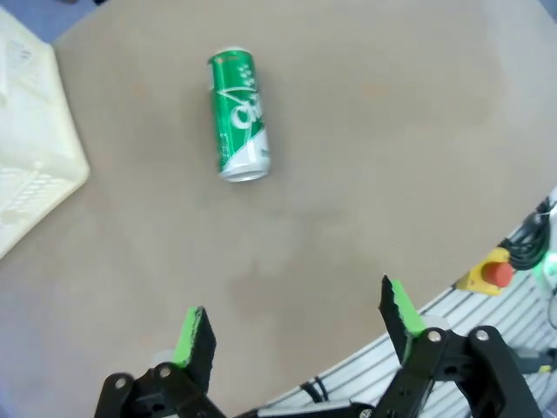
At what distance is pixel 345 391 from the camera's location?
45.9cm

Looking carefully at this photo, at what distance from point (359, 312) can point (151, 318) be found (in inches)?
9.32

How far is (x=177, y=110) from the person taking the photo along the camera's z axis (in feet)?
1.134

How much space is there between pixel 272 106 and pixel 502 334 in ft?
1.849

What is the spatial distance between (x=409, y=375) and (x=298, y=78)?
1.098 feet

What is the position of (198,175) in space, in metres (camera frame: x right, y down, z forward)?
(-0.088, -0.044, 0.341)

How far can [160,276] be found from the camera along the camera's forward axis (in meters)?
0.335

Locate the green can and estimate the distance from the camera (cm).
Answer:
[238,116], 28.8 cm

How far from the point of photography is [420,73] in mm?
344

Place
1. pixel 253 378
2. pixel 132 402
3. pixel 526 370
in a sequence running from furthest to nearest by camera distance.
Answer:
pixel 526 370, pixel 253 378, pixel 132 402

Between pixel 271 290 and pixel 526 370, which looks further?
pixel 526 370

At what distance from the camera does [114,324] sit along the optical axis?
333 millimetres

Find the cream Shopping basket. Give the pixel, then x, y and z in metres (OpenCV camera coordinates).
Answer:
[35,166], at (-0.236, -0.047, 0.240)

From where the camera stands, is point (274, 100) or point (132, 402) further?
point (274, 100)

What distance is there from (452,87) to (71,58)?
53.3 cm

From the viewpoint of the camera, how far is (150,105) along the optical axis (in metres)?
0.347

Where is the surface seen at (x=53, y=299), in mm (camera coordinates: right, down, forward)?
(-301, 112, 336)

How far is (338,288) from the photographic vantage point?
13.02 inches

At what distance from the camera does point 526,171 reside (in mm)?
334
